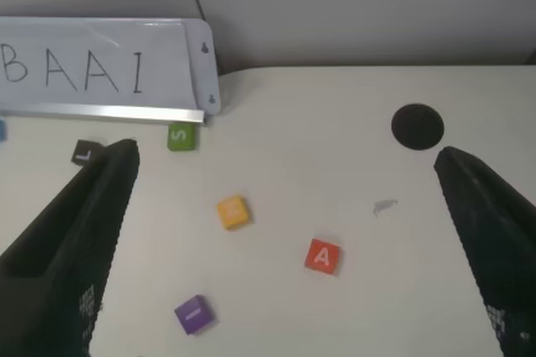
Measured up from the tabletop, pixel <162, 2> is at eleven centimetres.
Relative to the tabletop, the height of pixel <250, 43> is three centimetres.
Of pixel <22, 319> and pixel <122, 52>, pixel <122, 52> is lower.
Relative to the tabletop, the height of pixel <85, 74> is six centimetres.
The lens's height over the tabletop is forty-five centimetres.
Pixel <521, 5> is seven centimetres above the tabletop.
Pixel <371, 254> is zero centimetres above the tabletop.
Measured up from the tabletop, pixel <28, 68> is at six centimetres.
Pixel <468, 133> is zero centimetres above the tabletop.
